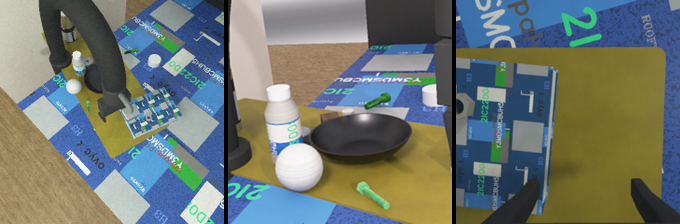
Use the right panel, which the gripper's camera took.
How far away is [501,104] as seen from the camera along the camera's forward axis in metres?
0.187

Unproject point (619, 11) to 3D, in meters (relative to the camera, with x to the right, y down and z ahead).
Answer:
(0.049, -0.095, 0.203)

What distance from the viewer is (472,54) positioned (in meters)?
0.217

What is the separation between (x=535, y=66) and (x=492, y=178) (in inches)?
4.04

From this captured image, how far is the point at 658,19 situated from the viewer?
0.659ft

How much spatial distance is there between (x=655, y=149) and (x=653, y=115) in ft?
0.110

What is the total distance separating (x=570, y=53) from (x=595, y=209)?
157mm

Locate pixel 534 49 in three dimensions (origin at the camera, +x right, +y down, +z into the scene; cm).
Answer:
(-3.1, -5.9, 21.1)

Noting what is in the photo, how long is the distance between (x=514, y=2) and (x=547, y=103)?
10.6cm

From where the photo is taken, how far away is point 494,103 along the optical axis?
187 mm

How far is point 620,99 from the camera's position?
0.208m

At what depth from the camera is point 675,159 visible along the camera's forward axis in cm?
21.2

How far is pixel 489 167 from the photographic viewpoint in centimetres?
19.3

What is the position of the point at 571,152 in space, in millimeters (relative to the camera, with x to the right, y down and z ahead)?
(4, 41, 218)

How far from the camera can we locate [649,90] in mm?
205

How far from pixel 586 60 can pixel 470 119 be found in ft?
0.378

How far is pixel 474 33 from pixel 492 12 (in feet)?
0.088

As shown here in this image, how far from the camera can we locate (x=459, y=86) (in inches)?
7.43
